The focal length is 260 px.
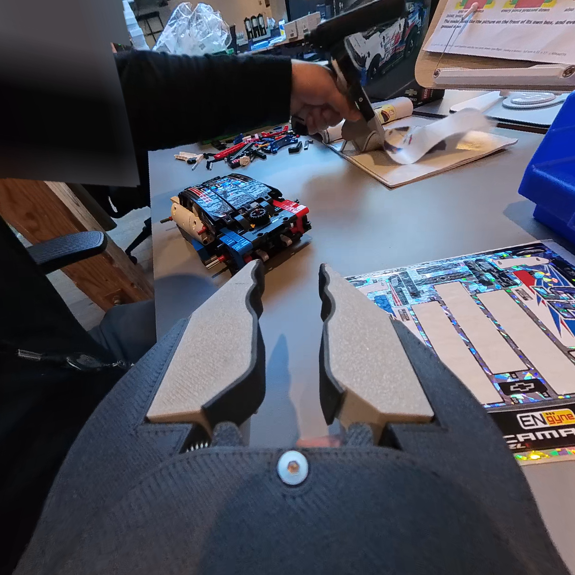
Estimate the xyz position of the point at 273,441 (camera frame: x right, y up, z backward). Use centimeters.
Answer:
(-0.8, -9.7, -16.1)

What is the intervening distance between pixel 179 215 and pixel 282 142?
1.203 feet

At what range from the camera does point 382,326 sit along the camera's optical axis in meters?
0.090

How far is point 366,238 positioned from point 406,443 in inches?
10.00

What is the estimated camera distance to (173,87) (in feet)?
1.151

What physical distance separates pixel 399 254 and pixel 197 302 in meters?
0.213

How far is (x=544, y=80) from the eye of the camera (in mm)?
335

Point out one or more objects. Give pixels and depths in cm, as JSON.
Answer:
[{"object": "blue bin", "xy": [569, 170], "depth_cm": 22.4}, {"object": "paper stand", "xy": [506, 76], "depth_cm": 36.4}, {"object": "holographic sticker sheet", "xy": [482, 316], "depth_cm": 18.9}, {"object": "partly built lego car", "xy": [240, 220], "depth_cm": 26.5}, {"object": "chair armrest", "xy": [68, 246], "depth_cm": 43.7}, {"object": "booklet", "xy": [416, 170], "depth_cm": 37.1}]

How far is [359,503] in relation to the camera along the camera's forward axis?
0.146 feet

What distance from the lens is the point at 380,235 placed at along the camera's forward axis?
28.5 cm

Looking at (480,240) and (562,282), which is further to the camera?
(480,240)

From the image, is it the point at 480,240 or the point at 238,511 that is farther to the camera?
the point at 480,240

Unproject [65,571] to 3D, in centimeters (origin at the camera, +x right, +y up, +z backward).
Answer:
(-3.3, -4.2, -3.8)

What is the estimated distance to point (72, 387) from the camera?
0.267 meters

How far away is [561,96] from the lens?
0.435 meters

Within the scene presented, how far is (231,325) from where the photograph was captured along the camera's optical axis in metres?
0.091

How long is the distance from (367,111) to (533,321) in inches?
14.46

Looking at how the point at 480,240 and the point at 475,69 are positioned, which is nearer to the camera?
the point at 480,240
